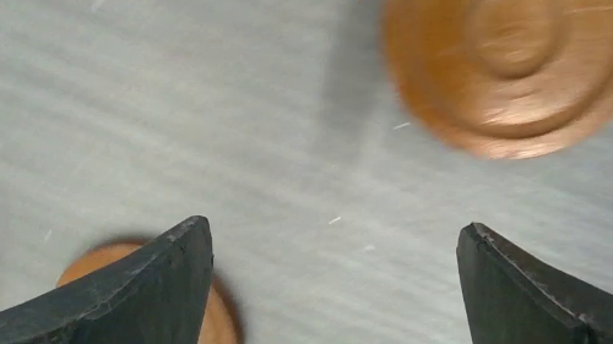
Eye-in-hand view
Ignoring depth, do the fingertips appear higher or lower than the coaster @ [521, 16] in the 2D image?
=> lower
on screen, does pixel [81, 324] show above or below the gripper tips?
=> below
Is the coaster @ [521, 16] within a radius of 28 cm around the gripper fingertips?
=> yep
